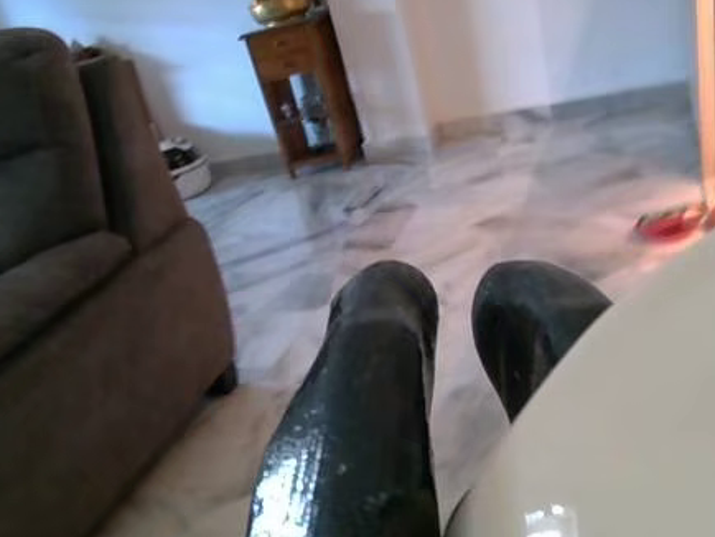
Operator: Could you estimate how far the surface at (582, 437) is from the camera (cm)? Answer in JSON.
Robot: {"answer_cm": 7.8}
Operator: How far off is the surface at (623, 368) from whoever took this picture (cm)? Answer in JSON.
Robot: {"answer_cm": 8.0}
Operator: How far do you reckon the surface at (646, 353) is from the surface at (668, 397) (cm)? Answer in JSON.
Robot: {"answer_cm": 0.8}
